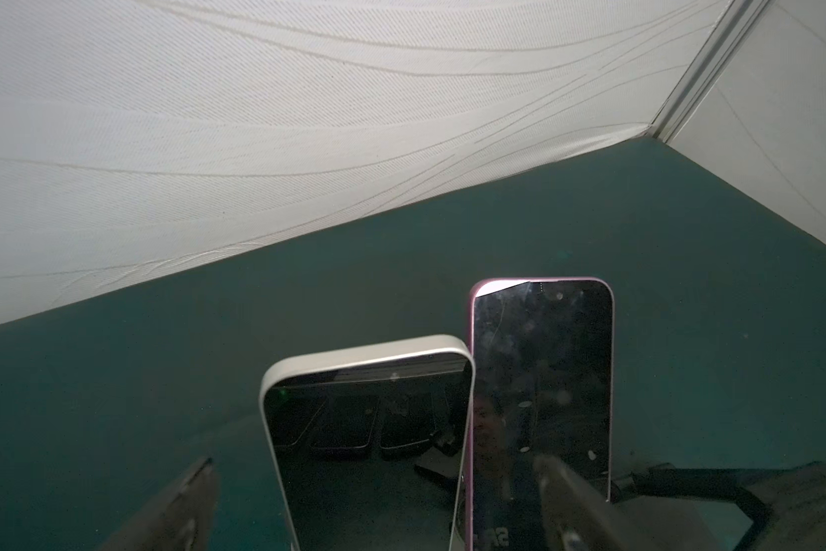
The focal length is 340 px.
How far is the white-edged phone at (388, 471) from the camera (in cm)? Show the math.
Actual size ≈ 6.9 cm
Opposite edges: (280, 488), (460, 461)
Size in pixels = √((460 - 280)² + (488 - 461)²) = 182 px
Depth = focal length · actual size / size in pixels = 340 · 6.9 / 182 = 12.9 cm
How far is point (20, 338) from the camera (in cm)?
30.5
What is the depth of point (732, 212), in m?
0.431
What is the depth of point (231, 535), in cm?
22.5
